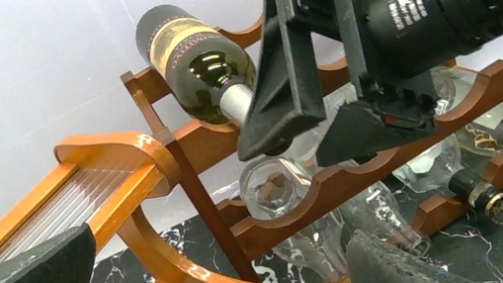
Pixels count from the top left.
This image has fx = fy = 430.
Which side should the gripper move toward to decrease its distance from the dark bottle at (205, 64)?
left
What camera-frame translation would place the brown wooden wine rack at (202, 143) exactly where the dark bottle at (205, 64) is (left/right, up/down, forward/back)? Give it in cm. Count right and down and forward as positive.
[0.1, -6.9, 2.6]
